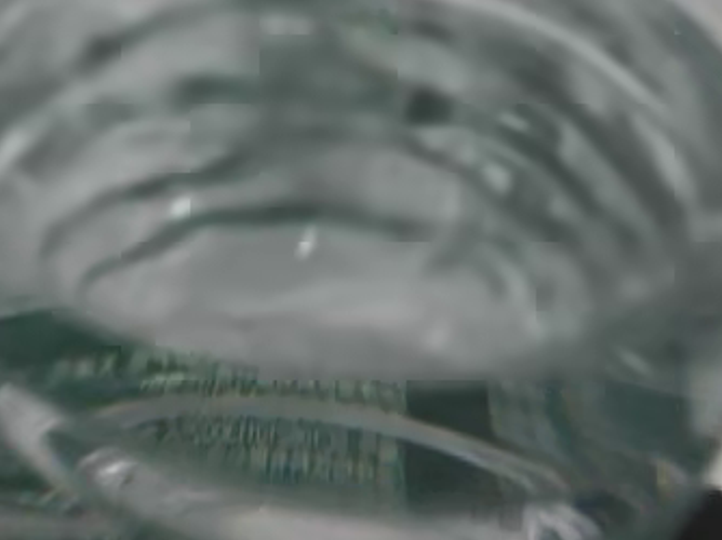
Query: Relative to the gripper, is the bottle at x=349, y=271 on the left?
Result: no
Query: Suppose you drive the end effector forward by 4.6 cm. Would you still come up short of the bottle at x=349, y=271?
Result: yes
